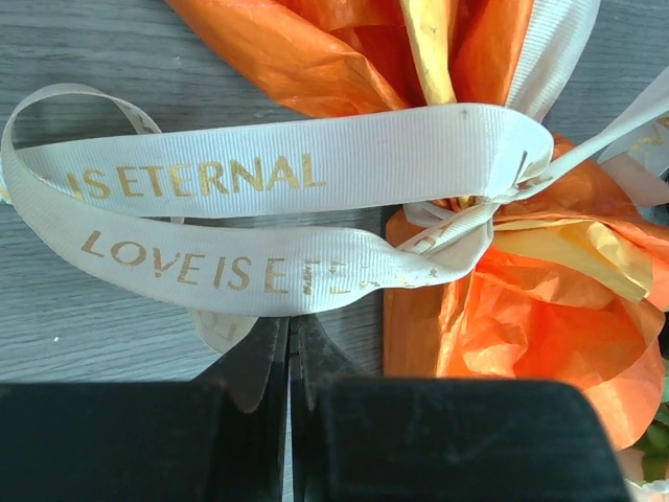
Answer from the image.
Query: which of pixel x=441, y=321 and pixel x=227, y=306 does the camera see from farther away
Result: Pixel x=441, y=321.
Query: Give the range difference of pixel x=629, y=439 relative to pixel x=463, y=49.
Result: 8.1 centimetres.
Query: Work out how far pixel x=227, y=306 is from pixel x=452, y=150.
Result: 7.4 centimetres.
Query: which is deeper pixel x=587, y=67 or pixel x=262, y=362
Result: Pixel x=587, y=67.
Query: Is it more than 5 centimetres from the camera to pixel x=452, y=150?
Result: Yes.
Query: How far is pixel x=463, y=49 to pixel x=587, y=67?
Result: 14.6 centimetres.
